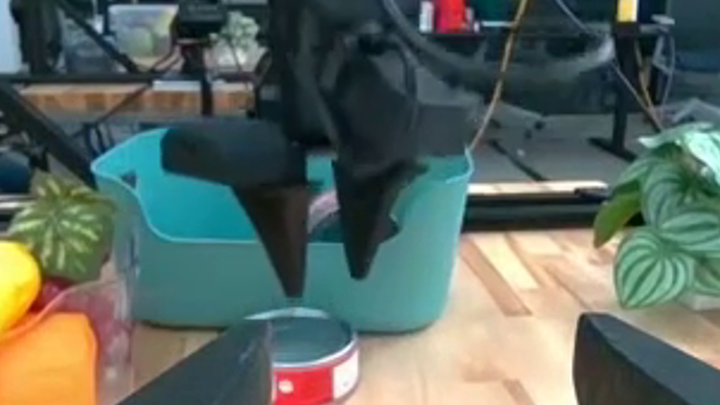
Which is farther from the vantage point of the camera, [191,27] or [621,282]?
[191,27]

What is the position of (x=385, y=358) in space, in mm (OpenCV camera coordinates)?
(17, 107, 532)

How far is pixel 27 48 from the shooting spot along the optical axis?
1.921 m

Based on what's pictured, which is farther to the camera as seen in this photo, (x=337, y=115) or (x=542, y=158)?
(x=542, y=158)

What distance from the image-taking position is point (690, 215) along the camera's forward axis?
22.06 inches

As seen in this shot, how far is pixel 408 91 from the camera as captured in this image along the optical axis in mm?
381

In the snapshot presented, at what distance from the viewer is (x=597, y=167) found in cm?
465.0

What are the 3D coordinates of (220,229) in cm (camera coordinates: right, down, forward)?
(-12.9, 2.6, 72.2)

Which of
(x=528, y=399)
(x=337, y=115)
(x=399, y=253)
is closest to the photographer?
(x=337, y=115)

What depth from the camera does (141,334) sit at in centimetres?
56.3

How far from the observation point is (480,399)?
1.577 ft

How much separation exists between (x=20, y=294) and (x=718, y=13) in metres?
4.843

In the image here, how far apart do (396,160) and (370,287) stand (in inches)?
6.94

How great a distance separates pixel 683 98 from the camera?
4646mm

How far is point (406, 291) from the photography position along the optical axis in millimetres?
553

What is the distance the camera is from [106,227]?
0.449 m

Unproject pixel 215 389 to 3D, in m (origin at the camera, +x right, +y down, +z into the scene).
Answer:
(-0.015, 0.020, 0.081)

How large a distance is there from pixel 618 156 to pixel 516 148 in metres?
0.646

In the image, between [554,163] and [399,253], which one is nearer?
[399,253]

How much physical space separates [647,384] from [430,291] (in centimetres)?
47.8

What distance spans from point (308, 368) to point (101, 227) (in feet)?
0.479

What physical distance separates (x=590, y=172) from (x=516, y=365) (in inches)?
165.12

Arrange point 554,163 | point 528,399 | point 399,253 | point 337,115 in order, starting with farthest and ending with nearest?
point 554,163 → point 399,253 → point 528,399 → point 337,115
